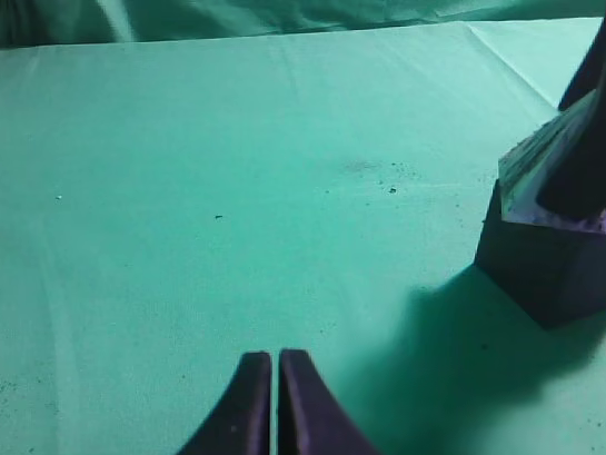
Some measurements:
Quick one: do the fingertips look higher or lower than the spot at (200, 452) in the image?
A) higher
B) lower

A)

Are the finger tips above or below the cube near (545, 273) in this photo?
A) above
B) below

B)

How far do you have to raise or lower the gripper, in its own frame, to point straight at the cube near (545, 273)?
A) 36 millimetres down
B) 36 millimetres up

A)

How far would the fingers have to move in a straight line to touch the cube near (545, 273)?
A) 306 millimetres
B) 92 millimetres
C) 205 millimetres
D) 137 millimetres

C)

